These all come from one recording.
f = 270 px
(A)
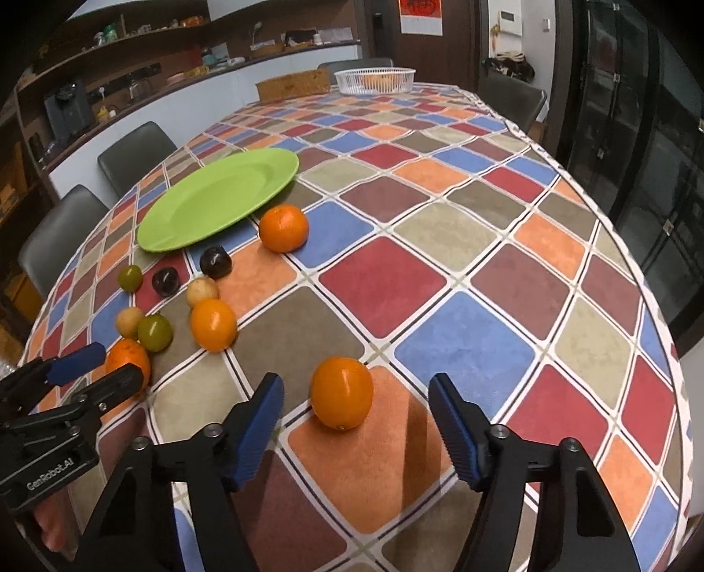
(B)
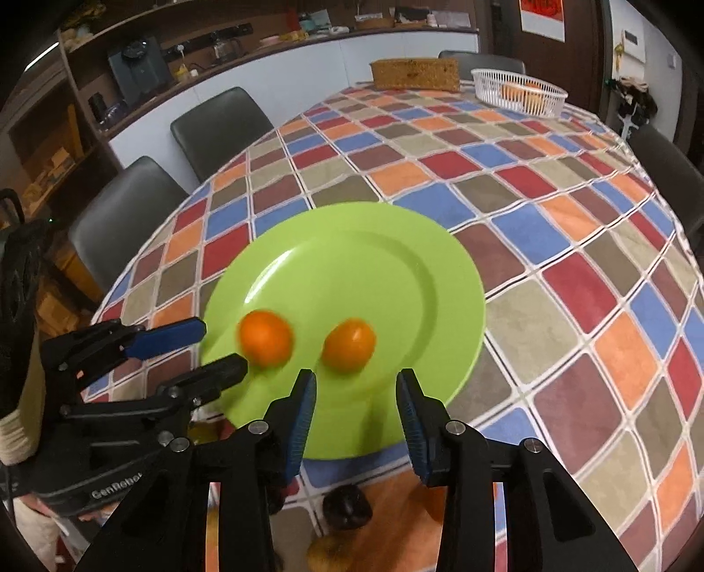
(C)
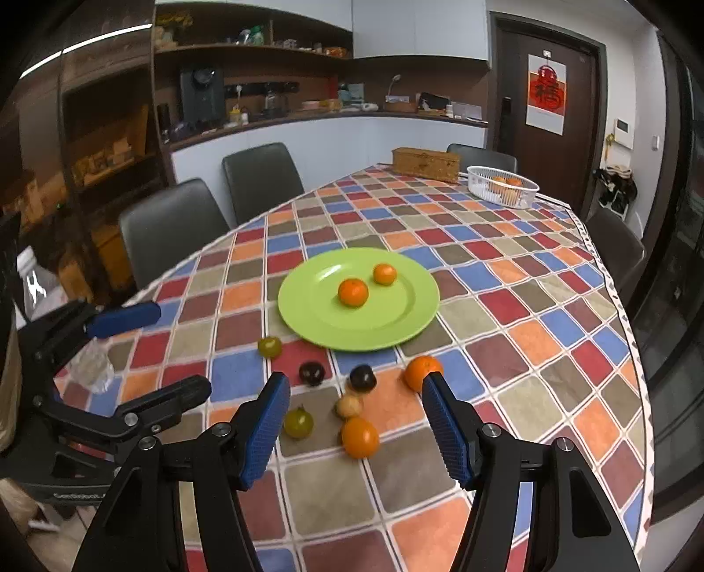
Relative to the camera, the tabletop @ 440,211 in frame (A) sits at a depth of 22.9cm.
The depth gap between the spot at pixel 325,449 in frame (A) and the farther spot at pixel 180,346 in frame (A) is 4.4cm.
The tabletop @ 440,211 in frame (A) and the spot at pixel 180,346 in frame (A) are 24.3cm apart.
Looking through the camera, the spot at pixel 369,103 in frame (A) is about 54.1cm away.
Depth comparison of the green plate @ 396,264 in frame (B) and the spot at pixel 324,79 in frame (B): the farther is the spot at pixel 324,79 in frame (B).
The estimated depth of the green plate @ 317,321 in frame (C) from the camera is 33.9cm.
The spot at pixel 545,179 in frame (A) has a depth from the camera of 27.0cm.
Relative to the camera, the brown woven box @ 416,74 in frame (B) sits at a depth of 54.5cm.
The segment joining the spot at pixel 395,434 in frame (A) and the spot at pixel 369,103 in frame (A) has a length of 69.9cm.
